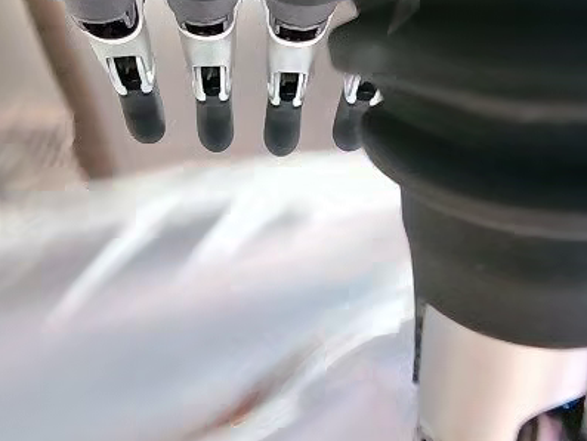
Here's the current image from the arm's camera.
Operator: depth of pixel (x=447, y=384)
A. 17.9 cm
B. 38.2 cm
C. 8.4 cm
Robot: C.
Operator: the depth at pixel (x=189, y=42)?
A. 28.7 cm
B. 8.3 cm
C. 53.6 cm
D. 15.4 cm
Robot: D.
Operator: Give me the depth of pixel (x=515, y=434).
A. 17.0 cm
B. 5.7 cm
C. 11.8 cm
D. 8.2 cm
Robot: D.
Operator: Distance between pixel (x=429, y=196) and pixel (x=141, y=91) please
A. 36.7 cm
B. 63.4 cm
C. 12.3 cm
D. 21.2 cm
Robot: C.
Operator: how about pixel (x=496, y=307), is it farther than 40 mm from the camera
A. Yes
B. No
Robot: A.
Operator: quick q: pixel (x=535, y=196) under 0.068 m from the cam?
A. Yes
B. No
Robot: A.
